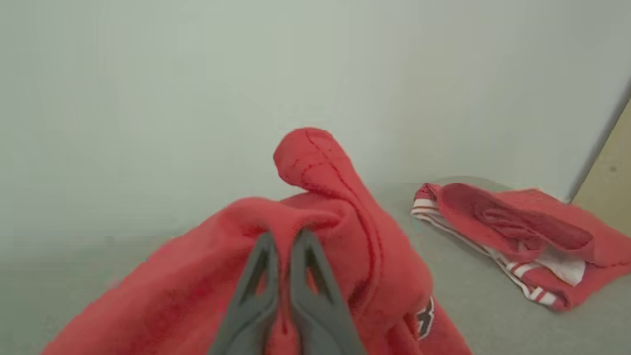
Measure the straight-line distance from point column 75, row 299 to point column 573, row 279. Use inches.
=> 15.3
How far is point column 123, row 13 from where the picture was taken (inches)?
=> 14.4
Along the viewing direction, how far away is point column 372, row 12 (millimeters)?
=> 533
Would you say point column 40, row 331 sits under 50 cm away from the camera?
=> Yes
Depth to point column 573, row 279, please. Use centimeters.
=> 35.5
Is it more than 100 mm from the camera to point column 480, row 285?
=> Yes
